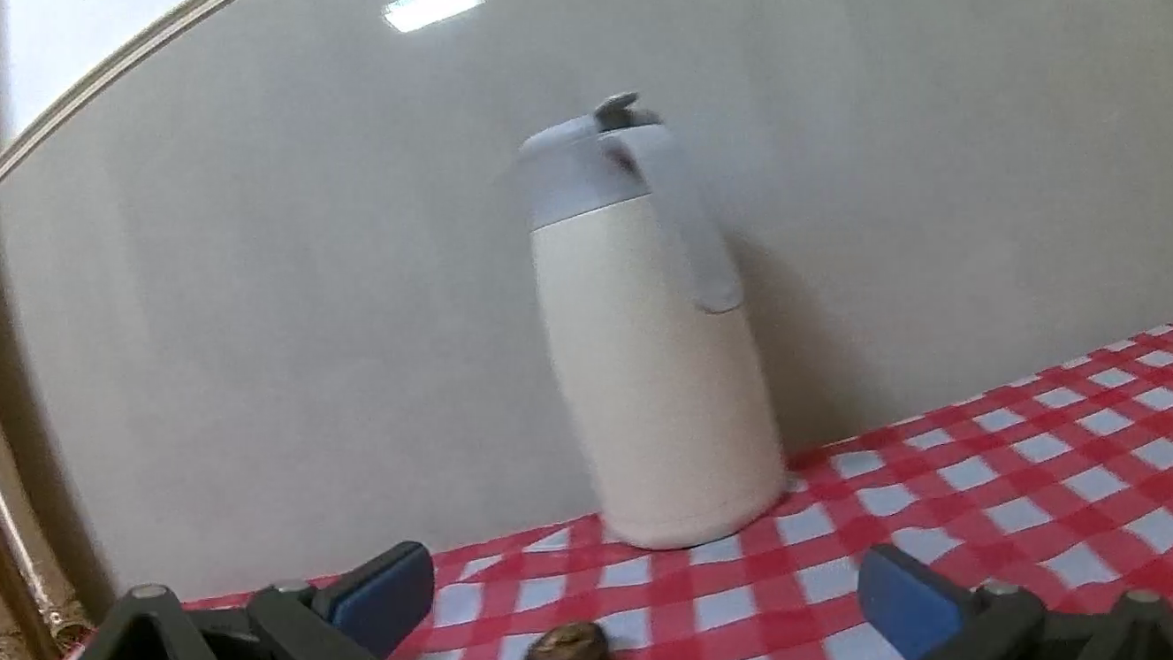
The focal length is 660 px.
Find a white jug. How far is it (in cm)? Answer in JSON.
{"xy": [652, 349], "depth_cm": 36.9}
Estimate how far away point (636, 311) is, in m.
0.364
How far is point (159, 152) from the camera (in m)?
0.463
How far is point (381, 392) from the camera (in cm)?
51.9
